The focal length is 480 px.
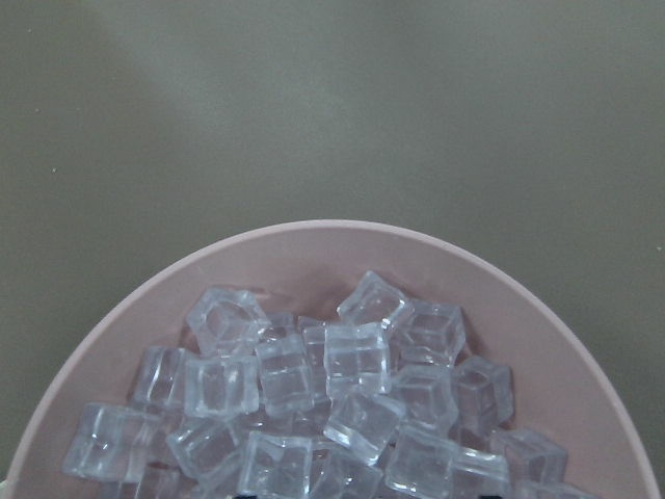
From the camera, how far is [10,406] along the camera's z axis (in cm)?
24.9

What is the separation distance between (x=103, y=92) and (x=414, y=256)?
0.876 ft

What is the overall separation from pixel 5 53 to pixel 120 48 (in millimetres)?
85

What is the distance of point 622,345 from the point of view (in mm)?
270

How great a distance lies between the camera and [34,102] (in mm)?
340

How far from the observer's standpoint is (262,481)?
0.585 ft

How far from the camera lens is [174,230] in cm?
29.7

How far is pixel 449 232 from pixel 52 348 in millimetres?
237

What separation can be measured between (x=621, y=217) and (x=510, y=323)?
0.494 feet

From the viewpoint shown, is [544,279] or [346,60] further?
[346,60]

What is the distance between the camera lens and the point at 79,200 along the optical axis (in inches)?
12.02

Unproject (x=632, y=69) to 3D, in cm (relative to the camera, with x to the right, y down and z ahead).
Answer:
(22.7, -13.9, 36.5)

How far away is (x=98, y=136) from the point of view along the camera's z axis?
1.076 feet

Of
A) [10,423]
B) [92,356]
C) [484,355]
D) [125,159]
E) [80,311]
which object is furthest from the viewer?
[125,159]

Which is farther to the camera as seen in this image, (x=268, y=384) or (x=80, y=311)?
(x=80, y=311)

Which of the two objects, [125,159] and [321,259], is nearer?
[321,259]

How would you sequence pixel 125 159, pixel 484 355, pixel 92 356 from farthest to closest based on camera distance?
pixel 125 159 → pixel 484 355 → pixel 92 356

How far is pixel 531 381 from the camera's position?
8.19 inches

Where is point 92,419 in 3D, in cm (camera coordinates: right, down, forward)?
(-9.1, 6.3, 18.3)

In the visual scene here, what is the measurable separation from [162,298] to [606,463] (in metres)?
0.190

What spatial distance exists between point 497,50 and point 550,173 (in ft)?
0.378

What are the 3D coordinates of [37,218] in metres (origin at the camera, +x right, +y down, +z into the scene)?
(-0.183, -0.021, 0.299)

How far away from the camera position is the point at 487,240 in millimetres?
297
